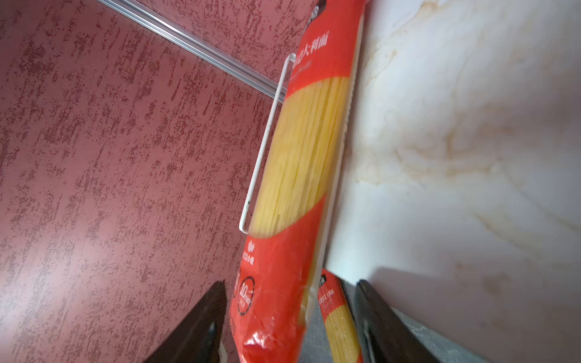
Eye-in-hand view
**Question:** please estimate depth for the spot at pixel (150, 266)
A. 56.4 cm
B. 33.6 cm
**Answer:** A

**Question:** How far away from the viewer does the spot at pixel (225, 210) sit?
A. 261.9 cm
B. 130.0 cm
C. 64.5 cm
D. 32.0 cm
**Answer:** C

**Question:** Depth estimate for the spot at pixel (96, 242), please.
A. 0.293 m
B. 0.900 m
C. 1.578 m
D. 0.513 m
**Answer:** D

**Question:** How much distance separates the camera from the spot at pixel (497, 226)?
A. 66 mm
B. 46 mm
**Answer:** A

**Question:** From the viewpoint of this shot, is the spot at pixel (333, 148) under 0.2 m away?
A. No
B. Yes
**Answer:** B

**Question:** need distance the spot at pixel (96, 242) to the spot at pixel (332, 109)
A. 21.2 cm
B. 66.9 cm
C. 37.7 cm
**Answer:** B

